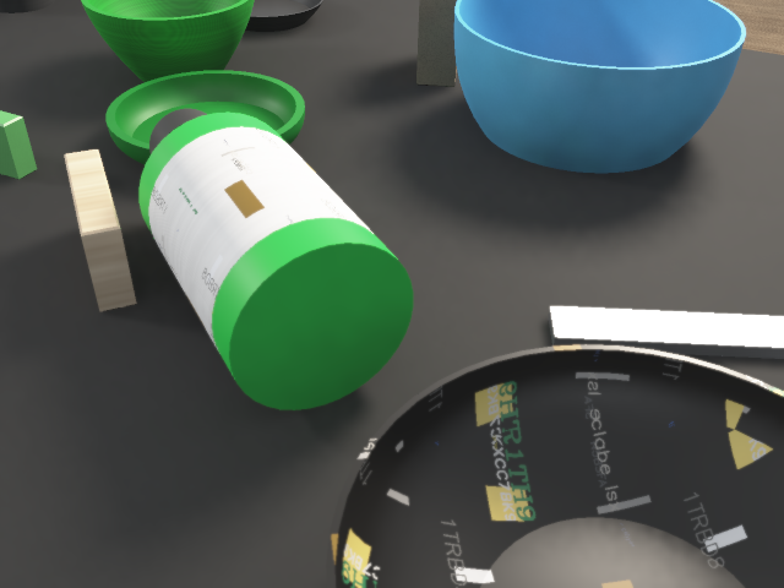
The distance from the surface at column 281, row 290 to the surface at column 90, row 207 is 4.1 in.
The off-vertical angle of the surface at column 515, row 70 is 2 deg.
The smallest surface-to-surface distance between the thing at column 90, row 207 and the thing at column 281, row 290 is 0.3 in.
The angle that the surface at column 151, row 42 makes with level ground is 68 deg.
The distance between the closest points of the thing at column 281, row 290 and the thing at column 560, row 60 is 4.3 in.
